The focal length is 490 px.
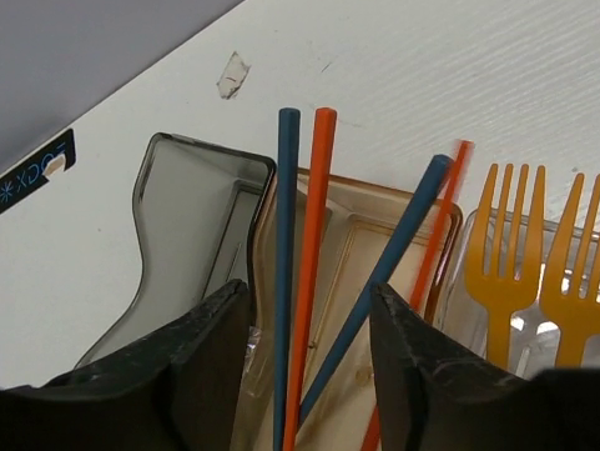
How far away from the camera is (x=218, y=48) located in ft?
1.089

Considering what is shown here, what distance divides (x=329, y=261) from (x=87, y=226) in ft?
0.671

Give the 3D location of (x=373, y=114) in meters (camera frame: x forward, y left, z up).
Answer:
(0.260, -0.039, 0.059)

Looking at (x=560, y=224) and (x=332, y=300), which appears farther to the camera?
(x=332, y=300)

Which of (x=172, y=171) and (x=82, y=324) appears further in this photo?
(x=82, y=324)

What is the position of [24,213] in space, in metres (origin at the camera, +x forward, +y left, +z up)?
(0.409, 0.225, 0.010)

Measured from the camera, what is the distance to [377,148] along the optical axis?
25.5cm

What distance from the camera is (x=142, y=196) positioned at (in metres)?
0.247

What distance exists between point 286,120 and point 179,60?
19.4cm

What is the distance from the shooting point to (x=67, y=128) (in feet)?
1.317

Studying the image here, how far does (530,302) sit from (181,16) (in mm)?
289

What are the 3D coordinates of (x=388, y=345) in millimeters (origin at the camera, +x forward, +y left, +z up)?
(106, -20, -26)

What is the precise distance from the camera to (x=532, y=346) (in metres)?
0.195

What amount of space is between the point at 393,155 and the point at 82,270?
23.9 cm

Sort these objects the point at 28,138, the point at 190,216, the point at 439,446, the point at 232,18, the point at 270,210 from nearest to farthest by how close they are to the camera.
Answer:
the point at 439,446 → the point at 270,210 → the point at 190,216 → the point at 232,18 → the point at 28,138

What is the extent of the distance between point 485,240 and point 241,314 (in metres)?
0.081

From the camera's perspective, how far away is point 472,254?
0.512ft

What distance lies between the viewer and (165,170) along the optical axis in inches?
9.87

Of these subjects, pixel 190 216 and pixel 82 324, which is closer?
pixel 190 216

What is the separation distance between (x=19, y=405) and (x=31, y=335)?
1.235 ft

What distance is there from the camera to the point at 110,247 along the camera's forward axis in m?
0.346

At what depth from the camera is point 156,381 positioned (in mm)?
76

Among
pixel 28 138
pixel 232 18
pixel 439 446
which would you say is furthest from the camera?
pixel 28 138
